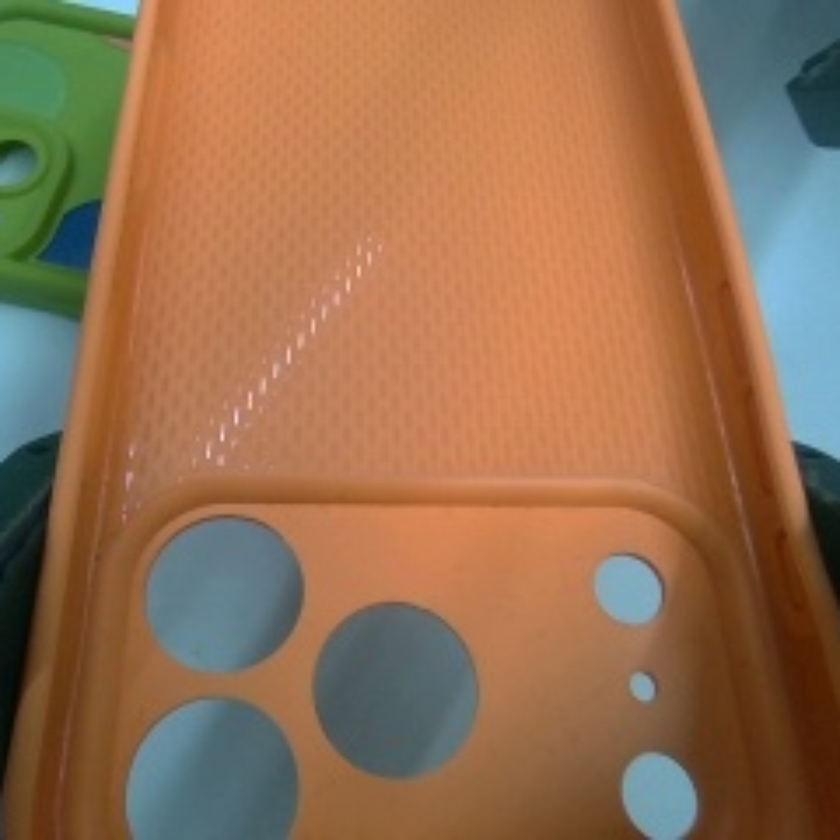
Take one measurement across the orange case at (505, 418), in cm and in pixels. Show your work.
Real size ~ 6.7 cm
Edge pixels: (71, 418), (782, 418)
Size in the image = 782 - 71 = 711 px
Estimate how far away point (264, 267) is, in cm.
8.6
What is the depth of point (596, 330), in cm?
8.4
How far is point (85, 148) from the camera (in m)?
0.169
